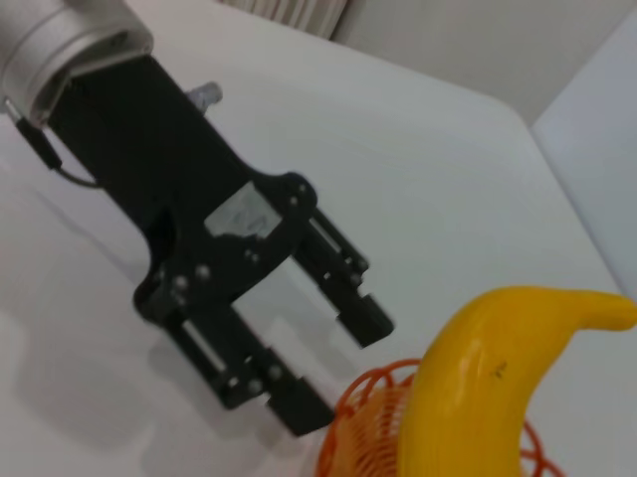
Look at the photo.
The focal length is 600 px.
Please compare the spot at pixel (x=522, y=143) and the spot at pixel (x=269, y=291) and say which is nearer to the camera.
It looks like the spot at pixel (x=269, y=291) is nearer.
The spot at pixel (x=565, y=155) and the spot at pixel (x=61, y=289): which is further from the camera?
The spot at pixel (x=565, y=155).
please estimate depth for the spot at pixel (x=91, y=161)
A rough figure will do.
The camera is 202 mm from the spot at pixel (x=91, y=161).
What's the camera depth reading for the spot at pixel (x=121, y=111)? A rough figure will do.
Estimated at 199 mm.
